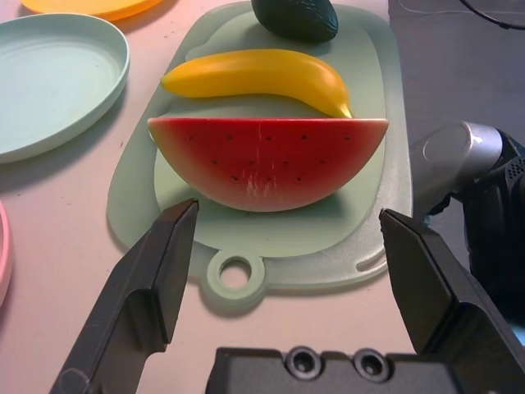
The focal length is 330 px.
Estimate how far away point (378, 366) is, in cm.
6.0
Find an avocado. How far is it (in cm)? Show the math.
Pixel: (307, 20)
Opposite edges: (259, 21), (337, 21)
Size in pixels = 337 - 259 = 78 px
Actual size: about 7.5 cm
Depth = focal length * actual size / size in pixels = 330 * 7.5 / 78 = 31.7 cm
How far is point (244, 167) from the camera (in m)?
0.183
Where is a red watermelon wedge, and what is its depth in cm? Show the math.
Pixel: (252, 164)
Opposite edges: (170, 164), (364, 164)
Size in pixels = 364 - 170 = 194 px
Actual size: about 11.0 cm
Depth = focal length * actual size / size in pixels = 330 * 11.0 / 194 = 18.7 cm
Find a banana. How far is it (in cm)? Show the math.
Pixel: (294, 74)
Opposite edges: (178, 66), (346, 88)
Size in pixels = sqrt((346 - 178)^2 + (88 - 66)^2) = 169 px
Actual size: about 13.6 cm
Depth = focal length * actual size / size in pixels = 330 * 13.6 / 169 = 26.6 cm
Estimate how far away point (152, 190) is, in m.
0.232
